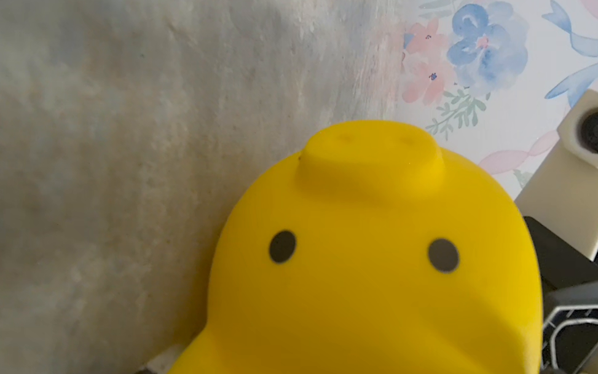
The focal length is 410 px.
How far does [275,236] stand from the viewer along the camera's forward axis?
9.0 centimetres

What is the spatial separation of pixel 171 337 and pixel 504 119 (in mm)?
666

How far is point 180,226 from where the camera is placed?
0.114m

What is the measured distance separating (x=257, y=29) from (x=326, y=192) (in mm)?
76

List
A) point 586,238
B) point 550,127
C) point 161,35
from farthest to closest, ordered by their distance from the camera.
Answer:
1. point 550,127
2. point 586,238
3. point 161,35

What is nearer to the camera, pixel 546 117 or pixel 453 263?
pixel 453 263

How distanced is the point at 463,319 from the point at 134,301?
0.072 metres

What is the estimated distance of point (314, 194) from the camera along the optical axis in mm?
92

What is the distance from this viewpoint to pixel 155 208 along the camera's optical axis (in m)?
0.103

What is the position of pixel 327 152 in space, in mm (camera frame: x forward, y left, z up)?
(92, -7, 7)

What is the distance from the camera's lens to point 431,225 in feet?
0.270

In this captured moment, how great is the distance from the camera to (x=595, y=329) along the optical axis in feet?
0.524

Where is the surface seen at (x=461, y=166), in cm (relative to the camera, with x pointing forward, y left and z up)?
(9.6, -4.0, 0.5)

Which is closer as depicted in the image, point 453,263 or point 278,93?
point 453,263

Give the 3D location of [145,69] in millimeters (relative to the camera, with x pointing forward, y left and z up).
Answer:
(93, 33, 24)

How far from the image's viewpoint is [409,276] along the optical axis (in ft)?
0.253

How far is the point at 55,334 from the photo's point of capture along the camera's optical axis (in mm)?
82

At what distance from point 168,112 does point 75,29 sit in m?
0.029

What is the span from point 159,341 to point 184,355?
0.026m

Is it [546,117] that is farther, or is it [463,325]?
[546,117]

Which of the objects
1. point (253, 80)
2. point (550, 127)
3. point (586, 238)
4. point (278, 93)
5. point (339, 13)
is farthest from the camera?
point (550, 127)

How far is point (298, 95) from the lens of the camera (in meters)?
0.189

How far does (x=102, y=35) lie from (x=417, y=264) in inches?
2.82
